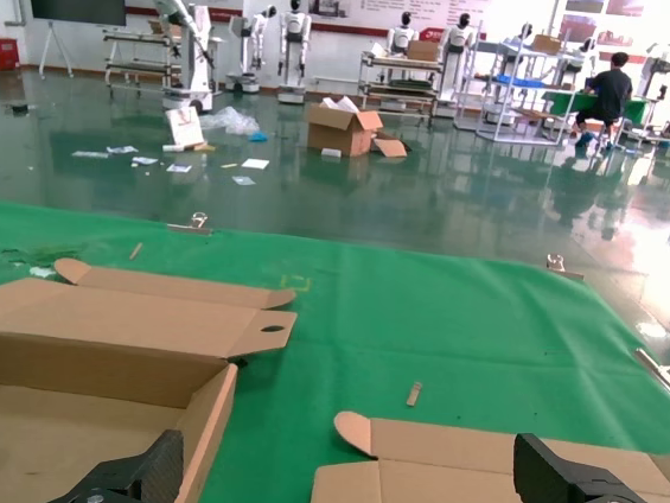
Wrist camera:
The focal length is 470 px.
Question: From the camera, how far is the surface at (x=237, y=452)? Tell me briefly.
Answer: In this image, the depth of the surface at (x=237, y=452) is roughly 37 cm.

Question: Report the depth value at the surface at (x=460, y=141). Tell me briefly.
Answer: Along the camera's viewing axis, the surface at (x=460, y=141) is 545 cm out.

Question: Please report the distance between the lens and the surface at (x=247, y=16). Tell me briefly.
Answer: The z-distance from the camera to the surface at (x=247, y=16) is 641 cm.

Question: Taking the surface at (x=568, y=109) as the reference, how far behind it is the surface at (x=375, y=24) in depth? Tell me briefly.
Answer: Depth-wise, the surface at (x=375, y=24) exceeds the surface at (x=568, y=109) by 81 cm.

